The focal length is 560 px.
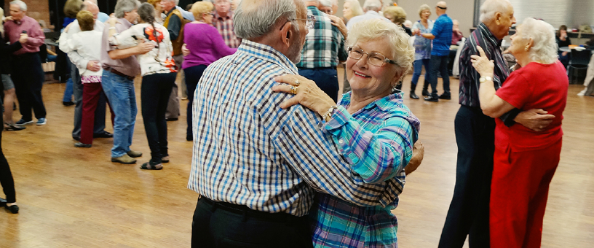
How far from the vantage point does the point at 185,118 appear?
7051 mm

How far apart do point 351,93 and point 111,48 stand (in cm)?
353

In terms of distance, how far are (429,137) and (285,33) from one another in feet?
16.4

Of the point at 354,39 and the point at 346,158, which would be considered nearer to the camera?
the point at 346,158

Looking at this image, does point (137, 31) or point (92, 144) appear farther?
point (92, 144)

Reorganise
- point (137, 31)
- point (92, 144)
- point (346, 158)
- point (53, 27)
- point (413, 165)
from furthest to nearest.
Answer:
1. point (53, 27)
2. point (92, 144)
3. point (137, 31)
4. point (413, 165)
5. point (346, 158)

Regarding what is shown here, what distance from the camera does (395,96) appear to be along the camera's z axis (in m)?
1.72

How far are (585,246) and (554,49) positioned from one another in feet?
4.98

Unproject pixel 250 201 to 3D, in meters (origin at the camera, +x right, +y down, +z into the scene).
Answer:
(-0.12, 0.20, 1.46)

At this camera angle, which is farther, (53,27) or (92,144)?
(53,27)

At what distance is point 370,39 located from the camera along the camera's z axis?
1710 millimetres

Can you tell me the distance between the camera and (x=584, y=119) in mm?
7465

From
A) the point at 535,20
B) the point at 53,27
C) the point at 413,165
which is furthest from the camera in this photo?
the point at 53,27

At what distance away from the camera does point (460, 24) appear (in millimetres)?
14234

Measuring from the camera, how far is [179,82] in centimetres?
1043

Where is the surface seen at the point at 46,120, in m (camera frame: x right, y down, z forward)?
(-3.08, -0.04, 6.85)

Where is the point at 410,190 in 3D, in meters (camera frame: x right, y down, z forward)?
(0.90, 0.53, 4.44)

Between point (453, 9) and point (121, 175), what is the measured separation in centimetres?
1143

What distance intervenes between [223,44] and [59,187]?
1938 millimetres

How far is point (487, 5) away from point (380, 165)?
1.87 m

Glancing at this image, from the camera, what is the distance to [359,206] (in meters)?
1.57

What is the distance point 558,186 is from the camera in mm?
4655

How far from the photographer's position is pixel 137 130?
6430 millimetres
